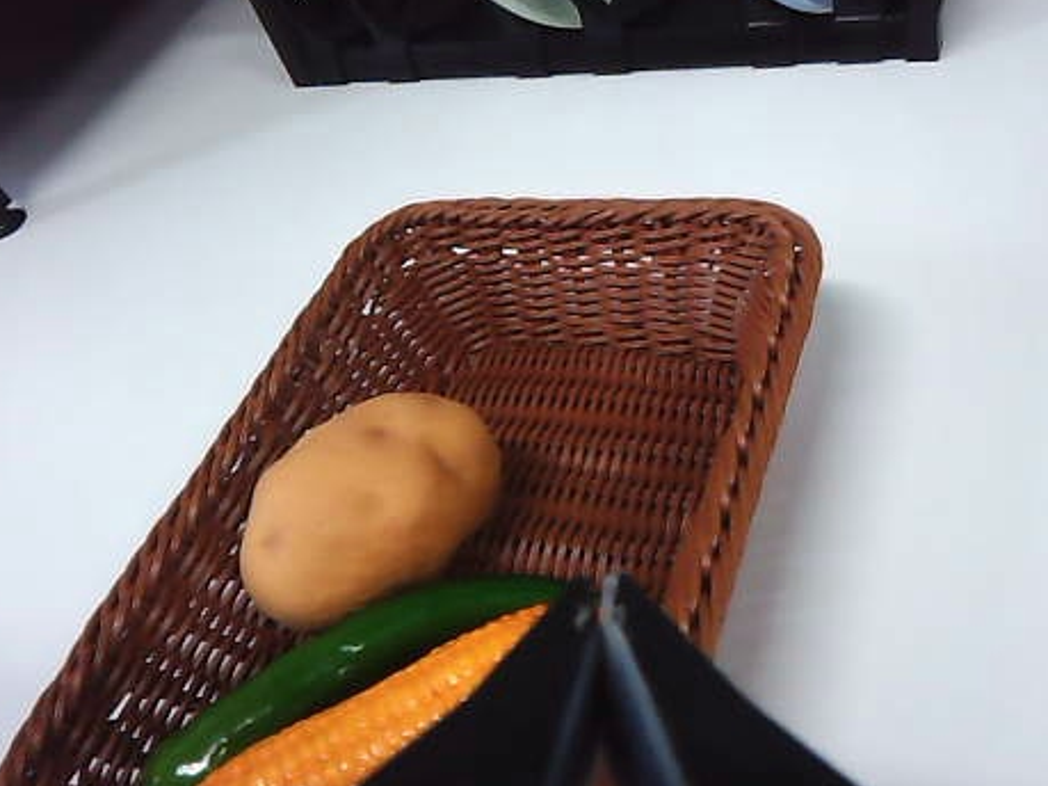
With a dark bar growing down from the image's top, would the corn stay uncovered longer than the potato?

Yes

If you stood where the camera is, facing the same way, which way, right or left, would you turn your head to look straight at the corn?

Left

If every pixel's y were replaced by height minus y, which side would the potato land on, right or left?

Left

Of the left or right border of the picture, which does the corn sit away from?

Right

